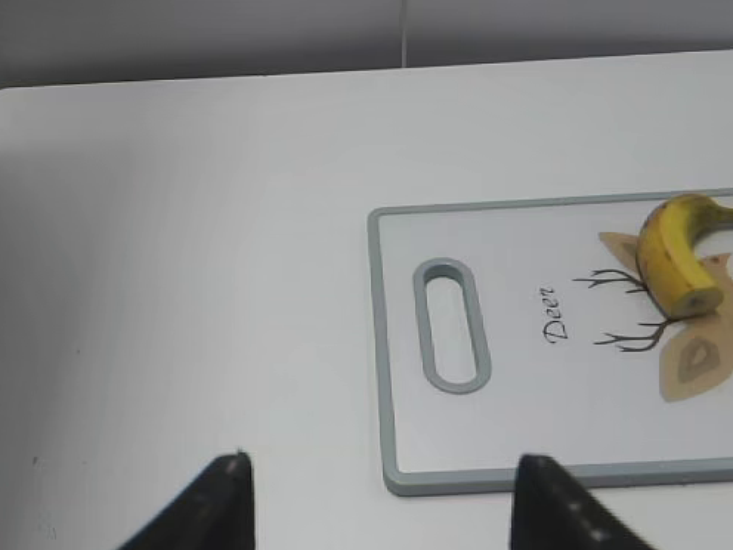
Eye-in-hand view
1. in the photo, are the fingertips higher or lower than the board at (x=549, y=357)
lower
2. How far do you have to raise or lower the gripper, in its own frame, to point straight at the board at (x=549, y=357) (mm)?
down: 102 millimeters
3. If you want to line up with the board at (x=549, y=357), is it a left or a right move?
right
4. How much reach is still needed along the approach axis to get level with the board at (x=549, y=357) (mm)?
298 millimeters
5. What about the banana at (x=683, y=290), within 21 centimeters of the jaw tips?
no
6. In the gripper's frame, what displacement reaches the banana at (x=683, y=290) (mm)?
right: 182 millimeters; down: 64 millimeters; forward: 307 millimeters
